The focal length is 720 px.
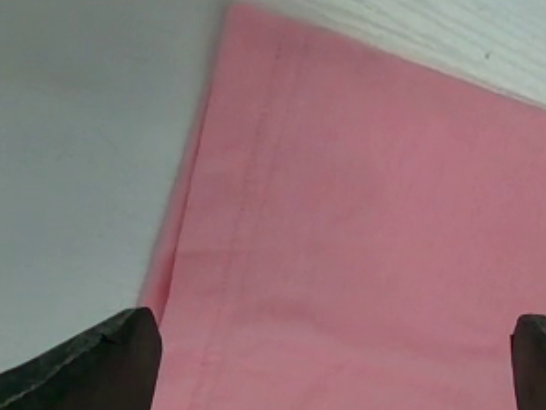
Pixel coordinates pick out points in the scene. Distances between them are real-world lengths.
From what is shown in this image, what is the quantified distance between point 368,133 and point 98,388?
131 millimetres

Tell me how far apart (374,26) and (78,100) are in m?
0.089

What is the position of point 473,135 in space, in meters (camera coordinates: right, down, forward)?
(0.065, -0.023, 0.229)

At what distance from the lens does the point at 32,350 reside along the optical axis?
241 mm

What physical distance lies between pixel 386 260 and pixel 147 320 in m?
0.110

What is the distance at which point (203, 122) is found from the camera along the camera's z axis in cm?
22.3

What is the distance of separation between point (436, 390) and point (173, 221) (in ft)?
0.371

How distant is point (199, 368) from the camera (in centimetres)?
24.7

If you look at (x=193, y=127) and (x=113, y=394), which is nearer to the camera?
(x=113, y=394)

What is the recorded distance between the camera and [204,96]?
0.723 ft

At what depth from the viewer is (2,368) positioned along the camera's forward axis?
0.795 ft

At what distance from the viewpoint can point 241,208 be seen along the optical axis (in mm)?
231

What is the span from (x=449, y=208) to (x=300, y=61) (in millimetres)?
69

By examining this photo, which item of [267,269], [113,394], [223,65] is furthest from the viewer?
[267,269]

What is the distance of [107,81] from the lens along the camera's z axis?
217 mm

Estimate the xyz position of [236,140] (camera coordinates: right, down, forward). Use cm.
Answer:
(-1.1, -1.9, 22.4)

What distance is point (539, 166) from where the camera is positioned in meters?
0.233

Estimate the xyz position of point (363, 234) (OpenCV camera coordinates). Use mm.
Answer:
(30, 10, 236)

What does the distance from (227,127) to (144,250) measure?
4.7 centimetres

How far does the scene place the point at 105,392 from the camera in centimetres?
12.5

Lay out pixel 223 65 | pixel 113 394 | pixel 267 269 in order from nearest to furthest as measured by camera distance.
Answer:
1. pixel 113 394
2. pixel 223 65
3. pixel 267 269

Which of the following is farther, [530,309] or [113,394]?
[530,309]
